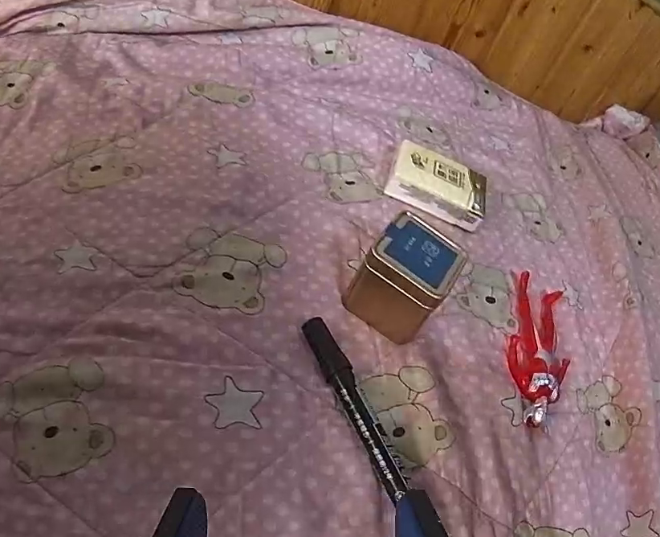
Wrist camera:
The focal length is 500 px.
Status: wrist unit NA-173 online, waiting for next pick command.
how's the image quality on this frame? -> It's a bit soft and grainy, but the main objects are still easy to make out.
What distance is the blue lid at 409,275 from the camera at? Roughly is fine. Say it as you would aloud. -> Two hundred fifty-five millimetres
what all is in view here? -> A red and silver figure, a black marker, a gold tin with a blue label, a flat cream and gold box, a pink bear-print quilt, some wood planks and two dark gripper tips.
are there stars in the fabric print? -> Yes, there are.
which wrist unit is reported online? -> The wrist unit online is NA-173.
